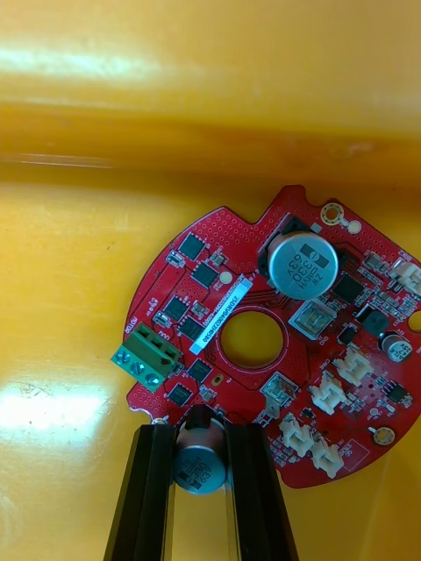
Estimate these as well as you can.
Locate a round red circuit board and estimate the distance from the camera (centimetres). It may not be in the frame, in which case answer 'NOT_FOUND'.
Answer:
(264,337), 10.8cm
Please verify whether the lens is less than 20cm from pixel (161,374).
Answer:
Yes.
